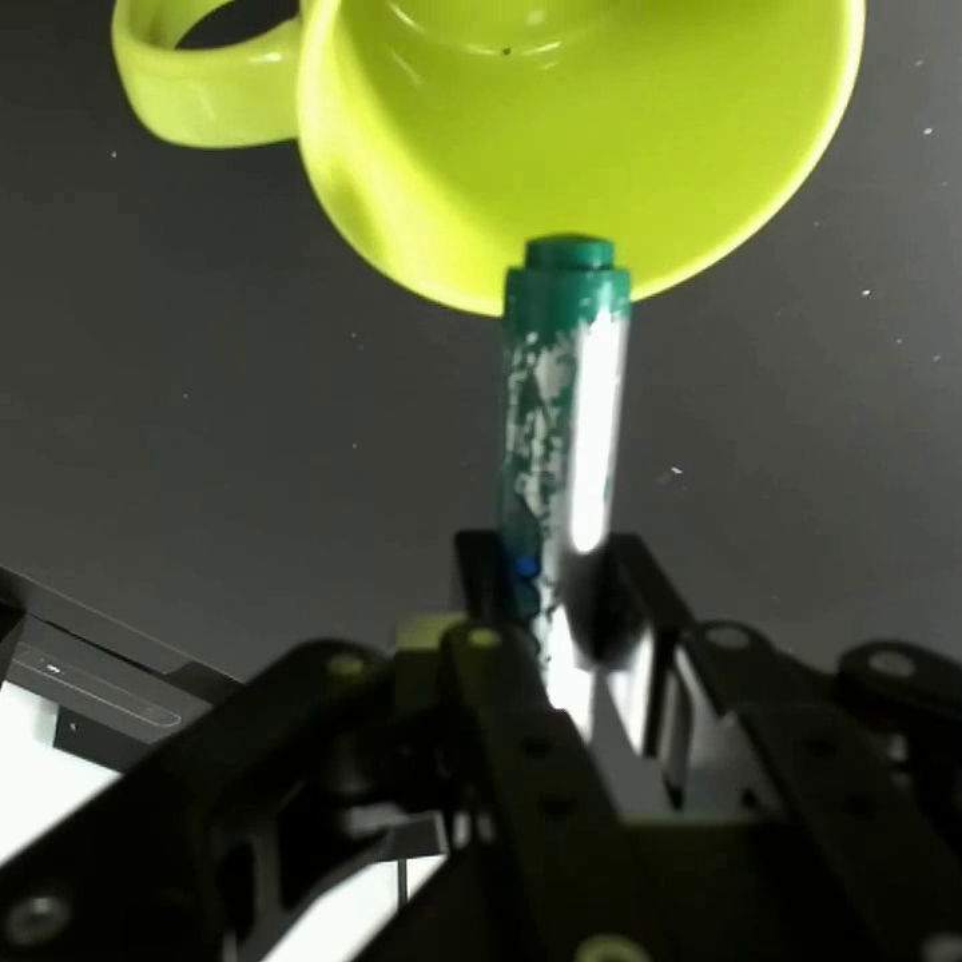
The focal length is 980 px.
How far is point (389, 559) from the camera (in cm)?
42.0
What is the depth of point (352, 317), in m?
0.31
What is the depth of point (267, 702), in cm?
11.1
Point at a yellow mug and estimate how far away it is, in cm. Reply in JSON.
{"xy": [501, 122], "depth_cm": 21.4}
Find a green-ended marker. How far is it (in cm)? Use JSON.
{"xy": [567, 289], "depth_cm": 14.6}
